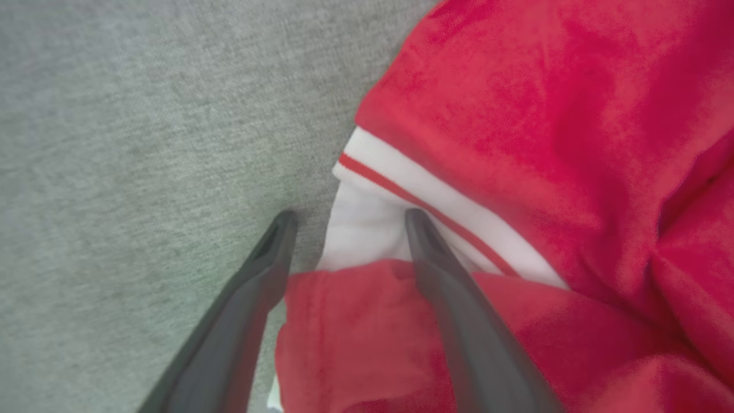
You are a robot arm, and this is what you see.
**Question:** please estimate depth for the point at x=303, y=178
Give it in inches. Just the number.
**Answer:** 3.4

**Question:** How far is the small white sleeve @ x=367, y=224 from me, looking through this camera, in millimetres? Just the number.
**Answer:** 97

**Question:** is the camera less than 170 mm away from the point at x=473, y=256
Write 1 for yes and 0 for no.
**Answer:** 1

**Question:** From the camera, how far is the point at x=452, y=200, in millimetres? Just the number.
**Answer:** 93

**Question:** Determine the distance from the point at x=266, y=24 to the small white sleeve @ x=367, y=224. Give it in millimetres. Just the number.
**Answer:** 67

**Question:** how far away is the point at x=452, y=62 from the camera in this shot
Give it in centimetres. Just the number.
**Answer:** 8.3

